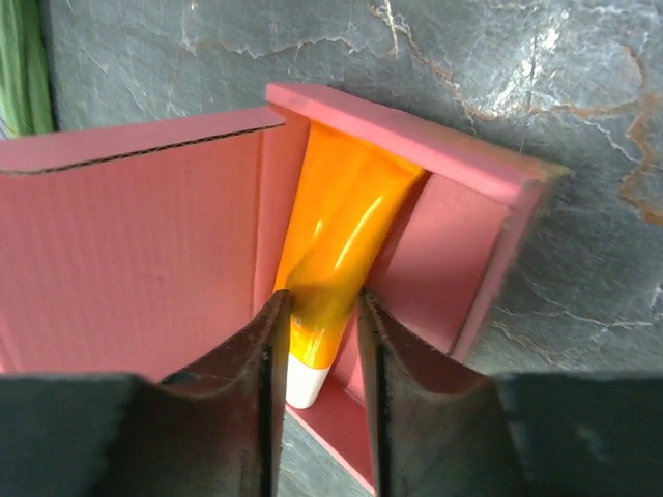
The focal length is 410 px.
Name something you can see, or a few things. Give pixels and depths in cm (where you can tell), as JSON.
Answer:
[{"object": "express box", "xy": [487, 207]}, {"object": "orange tube", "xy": [342, 212], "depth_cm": 12.2}]

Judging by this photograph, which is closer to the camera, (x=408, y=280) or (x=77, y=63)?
(x=408, y=280)

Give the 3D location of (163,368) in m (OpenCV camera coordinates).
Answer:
(-0.055, 0.039, 0.133)

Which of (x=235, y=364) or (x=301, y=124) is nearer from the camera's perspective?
(x=235, y=364)

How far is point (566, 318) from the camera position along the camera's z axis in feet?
0.36

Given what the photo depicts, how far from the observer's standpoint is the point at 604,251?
3.85 inches

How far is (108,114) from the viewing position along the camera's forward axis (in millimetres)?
253

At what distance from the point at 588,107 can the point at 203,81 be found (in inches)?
5.93

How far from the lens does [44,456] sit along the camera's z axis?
30 mm

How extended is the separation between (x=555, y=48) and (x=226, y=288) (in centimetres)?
11.3

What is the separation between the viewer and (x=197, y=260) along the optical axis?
11.9 centimetres

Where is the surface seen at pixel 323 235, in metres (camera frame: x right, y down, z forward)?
(-0.002, -0.004, 0.128)

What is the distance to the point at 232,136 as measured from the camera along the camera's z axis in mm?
105

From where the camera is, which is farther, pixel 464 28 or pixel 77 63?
pixel 77 63

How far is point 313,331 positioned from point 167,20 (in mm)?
154

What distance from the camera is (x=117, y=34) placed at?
0.702 ft

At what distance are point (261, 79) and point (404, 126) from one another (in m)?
0.08

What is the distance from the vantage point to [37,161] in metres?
0.07
